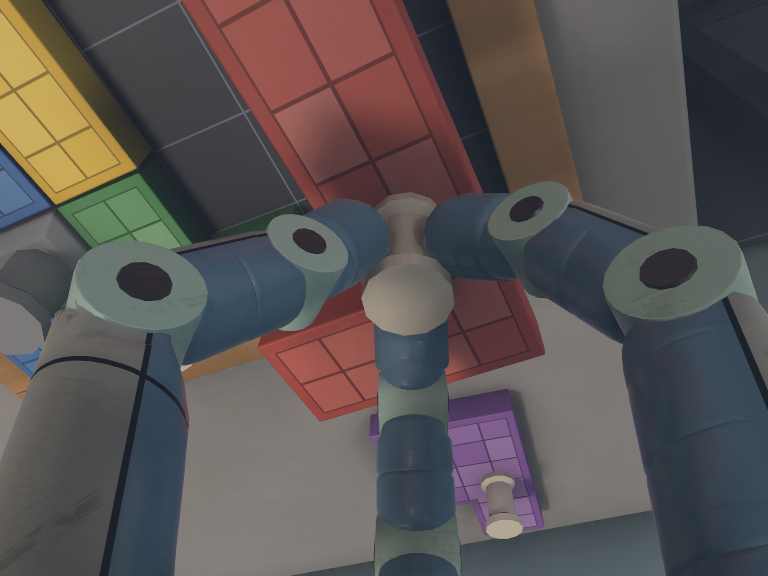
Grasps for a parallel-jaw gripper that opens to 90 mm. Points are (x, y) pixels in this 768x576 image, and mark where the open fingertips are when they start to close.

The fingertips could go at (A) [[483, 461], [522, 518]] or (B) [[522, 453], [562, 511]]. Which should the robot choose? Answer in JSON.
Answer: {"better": "A", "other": "slips"}

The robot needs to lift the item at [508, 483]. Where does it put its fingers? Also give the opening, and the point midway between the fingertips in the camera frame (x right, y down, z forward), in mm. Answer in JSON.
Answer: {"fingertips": [[465, 486], [536, 495]], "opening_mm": 41, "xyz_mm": [67, 117, 331]}

